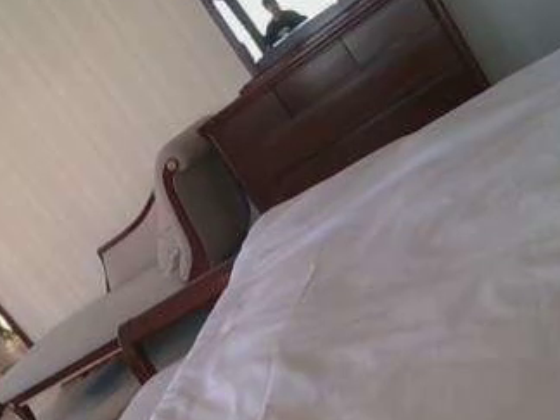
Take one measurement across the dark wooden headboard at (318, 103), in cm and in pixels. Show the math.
Real span ≈ 111.7 cm
Edge pixels: (224, 158), (454, 25)
Span in pixels = √((454 − 224)² + (158 − 25)²) = 266 px
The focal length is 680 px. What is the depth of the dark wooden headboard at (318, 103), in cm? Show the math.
Distance = focal length × real span / span in pixels = 680 × 111.7 / 266 = 285.5 cm
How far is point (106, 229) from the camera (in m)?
4.02
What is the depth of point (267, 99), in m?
2.96
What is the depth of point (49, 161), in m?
3.90
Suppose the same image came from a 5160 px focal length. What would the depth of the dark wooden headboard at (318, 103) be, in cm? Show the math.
Distance = focal length × real span / span in pixels = 5160 × 111.7 / 266 = 2166.8 cm
